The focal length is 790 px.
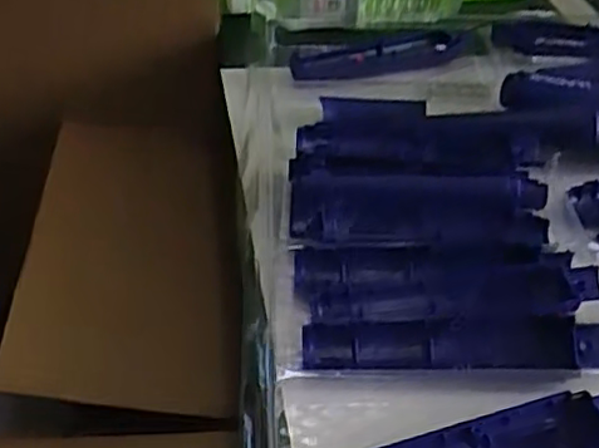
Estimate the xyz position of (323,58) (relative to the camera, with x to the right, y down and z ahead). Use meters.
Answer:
(0.021, -0.150, 0.723)

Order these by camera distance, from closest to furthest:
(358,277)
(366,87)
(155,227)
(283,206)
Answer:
(358,277), (283,206), (366,87), (155,227)

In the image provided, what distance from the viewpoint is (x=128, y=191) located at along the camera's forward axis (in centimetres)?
88.8

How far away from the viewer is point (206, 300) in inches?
37.25

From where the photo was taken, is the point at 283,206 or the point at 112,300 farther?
the point at 112,300

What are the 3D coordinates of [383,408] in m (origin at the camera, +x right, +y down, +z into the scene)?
(0.046, 0.100, 0.424)

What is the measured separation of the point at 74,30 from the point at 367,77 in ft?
1.052

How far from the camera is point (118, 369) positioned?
100.1cm

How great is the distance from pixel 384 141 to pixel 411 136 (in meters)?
0.022

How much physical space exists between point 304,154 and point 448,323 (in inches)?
6.87

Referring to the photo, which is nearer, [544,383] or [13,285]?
[544,383]

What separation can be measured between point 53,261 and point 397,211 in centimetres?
57.7

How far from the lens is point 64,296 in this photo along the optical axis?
3.227 feet

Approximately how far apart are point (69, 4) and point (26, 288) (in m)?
0.377

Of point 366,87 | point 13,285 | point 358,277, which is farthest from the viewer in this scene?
point 13,285

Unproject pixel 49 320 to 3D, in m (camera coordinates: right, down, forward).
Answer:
(-0.321, 0.124, 0.996)

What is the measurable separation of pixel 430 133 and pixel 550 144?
8.7 cm

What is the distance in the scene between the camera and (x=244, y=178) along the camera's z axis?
569 millimetres

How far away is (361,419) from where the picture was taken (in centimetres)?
42.0

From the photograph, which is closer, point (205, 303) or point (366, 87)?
point (366, 87)

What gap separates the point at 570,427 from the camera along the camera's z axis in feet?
1.323

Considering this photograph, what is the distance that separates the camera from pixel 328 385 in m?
0.429

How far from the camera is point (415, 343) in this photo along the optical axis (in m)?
0.444
